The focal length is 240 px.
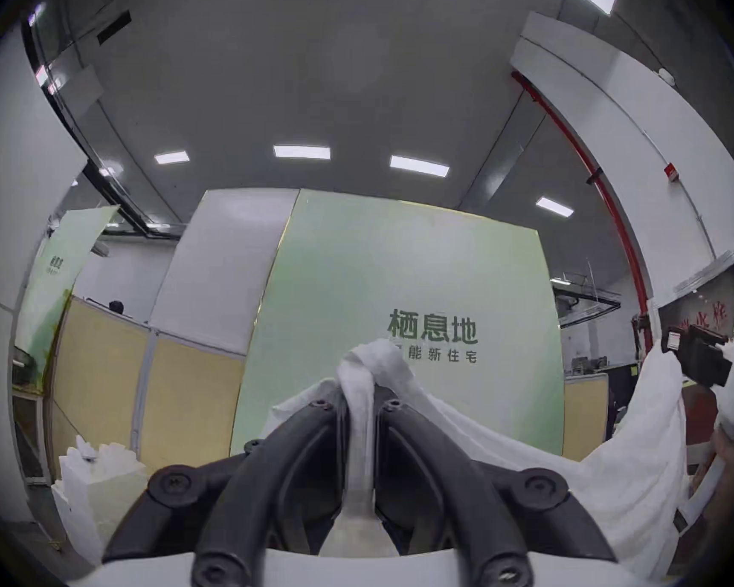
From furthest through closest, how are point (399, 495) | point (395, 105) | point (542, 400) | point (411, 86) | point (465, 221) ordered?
point (395, 105)
point (411, 86)
point (465, 221)
point (542, 400)
point (399, 495)

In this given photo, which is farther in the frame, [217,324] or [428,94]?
[428,94]

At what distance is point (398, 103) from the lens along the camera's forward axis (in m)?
3.096

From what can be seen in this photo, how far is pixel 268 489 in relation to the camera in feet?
0.143

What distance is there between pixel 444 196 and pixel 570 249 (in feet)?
12.530

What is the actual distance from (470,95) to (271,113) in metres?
3.413

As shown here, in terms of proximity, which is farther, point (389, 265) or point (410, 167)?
point (410, 167)

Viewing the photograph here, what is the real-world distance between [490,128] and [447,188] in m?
1.765

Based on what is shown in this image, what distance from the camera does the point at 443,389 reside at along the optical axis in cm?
67.5

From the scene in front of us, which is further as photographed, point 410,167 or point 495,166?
point 410,167

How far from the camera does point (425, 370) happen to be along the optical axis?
69.6 centimetres

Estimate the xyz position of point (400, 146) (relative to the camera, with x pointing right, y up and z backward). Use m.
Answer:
(0.640, 2.757, -3.979)

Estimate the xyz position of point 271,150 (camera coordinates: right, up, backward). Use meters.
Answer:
(-1.967, 2.954, -4.174)

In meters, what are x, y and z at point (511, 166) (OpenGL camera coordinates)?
(2.390, 2.059, -3.159)

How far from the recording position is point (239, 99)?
2953 millimetres

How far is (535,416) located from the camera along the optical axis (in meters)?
0.644

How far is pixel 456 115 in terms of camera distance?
3.133m

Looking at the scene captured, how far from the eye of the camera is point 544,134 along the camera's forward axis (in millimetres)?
2388

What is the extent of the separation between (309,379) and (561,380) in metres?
0.919

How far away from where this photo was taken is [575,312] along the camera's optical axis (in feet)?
18.289

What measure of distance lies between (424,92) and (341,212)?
3.520 m

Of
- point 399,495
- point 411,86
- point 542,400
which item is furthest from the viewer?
point 411,86

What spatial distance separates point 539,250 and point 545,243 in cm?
561.8
